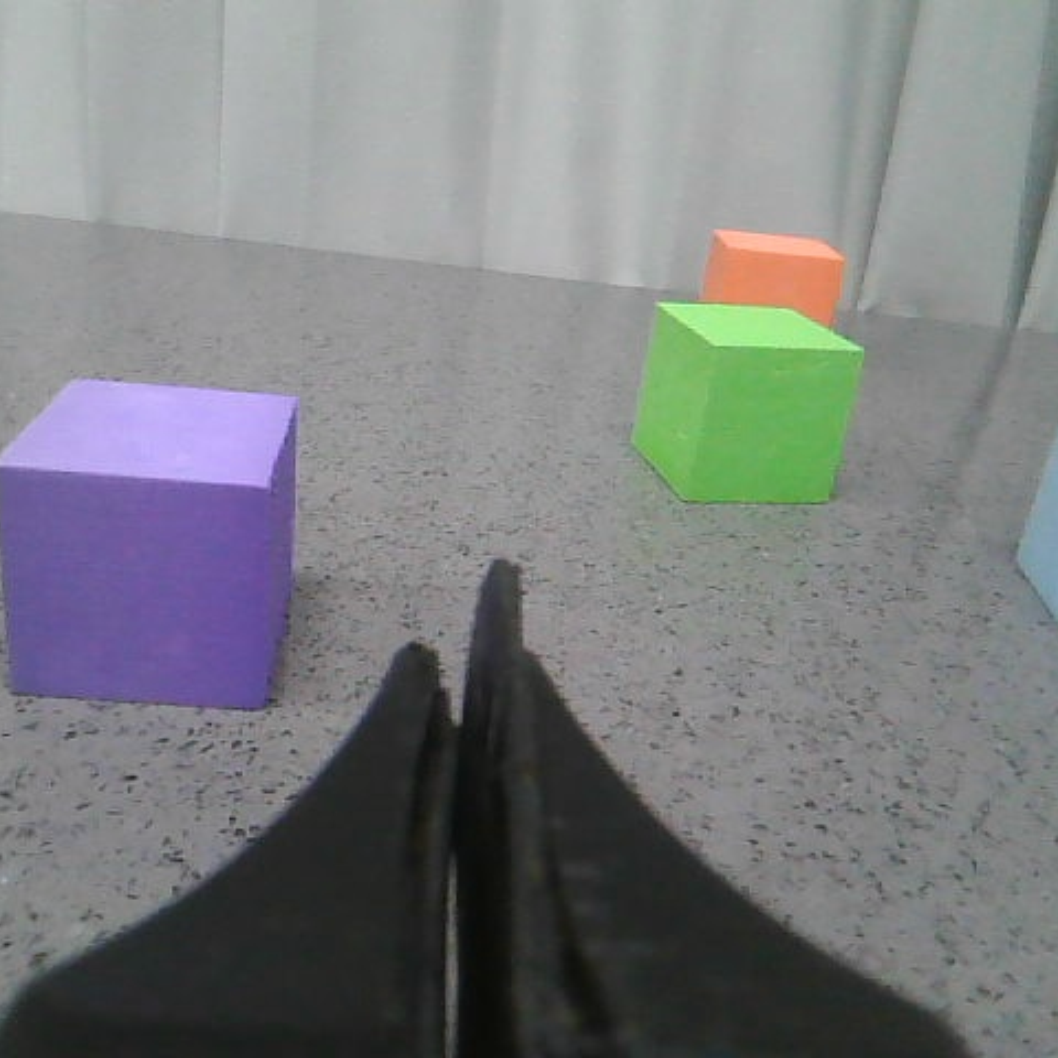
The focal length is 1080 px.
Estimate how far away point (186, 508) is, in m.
0.240
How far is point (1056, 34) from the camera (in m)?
0.676
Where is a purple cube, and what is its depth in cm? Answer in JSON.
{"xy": [146, 497], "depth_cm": 23.8}
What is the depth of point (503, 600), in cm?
13.0
